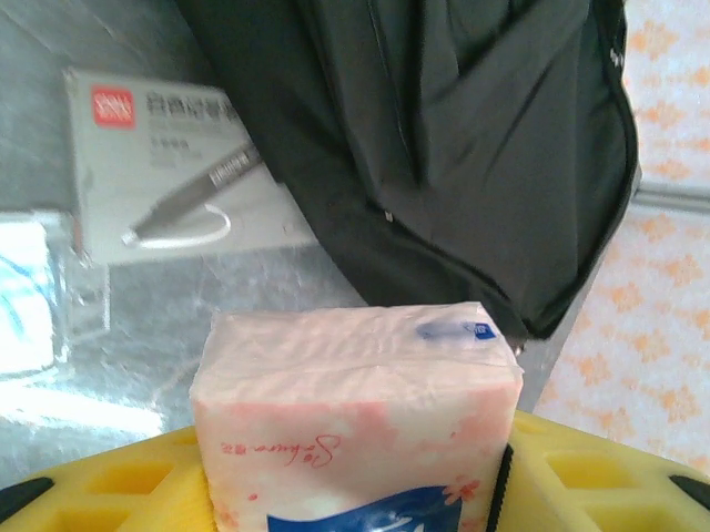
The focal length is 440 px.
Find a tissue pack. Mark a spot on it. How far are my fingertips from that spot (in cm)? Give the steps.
Where the fingertips would meet: pixel (355, 428), depth ≈ 9.4 cm
Tissue pack: pixel (346, 420), depth ≈ 6.3 cm
Forward = object depth - fingertip depth = 6.3 - 9.4 = -3.1 cm
Right of the fingertips ≈ -0.2 cm
Down from the fingertips ≈ -1.2 cm
Straight-line distance = √(forward² + right² + down²) = √((-3.1)² + (-0.2)² + (-1.2)²) = 3.3 cm
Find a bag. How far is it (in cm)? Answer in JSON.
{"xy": [449, 139], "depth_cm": 20.2}
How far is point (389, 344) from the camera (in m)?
0.07
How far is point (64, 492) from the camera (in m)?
0.06
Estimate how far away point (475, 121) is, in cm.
21.3
